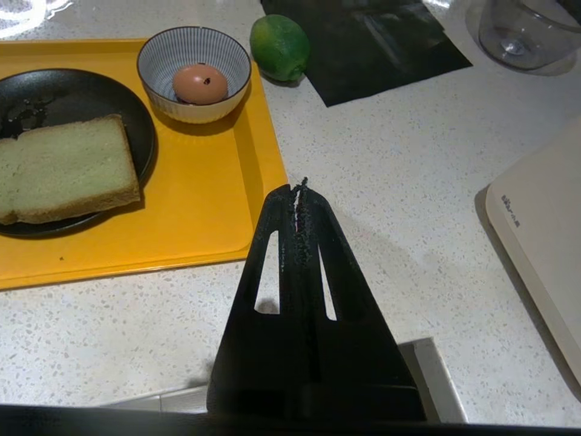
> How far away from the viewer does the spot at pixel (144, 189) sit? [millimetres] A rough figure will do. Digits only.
377
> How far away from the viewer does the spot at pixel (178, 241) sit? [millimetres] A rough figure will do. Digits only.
358
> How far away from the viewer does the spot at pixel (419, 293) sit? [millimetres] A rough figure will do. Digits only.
385
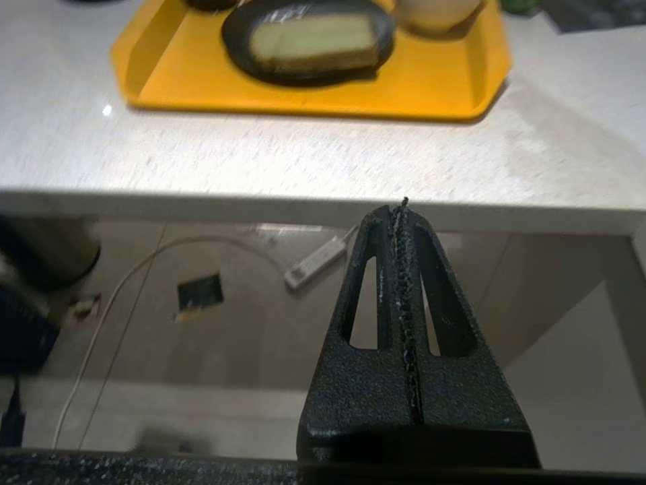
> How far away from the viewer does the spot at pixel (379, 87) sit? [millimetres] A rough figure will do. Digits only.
465
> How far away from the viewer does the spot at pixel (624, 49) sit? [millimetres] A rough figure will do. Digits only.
485
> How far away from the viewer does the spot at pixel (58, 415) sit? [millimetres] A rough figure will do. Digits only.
1129
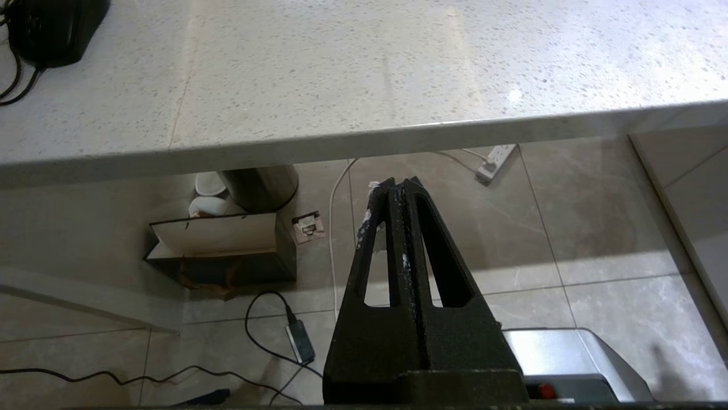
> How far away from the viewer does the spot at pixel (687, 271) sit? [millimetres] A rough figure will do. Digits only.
1081
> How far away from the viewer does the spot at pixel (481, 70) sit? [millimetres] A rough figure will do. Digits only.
332
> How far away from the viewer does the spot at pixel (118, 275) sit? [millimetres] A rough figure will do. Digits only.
814
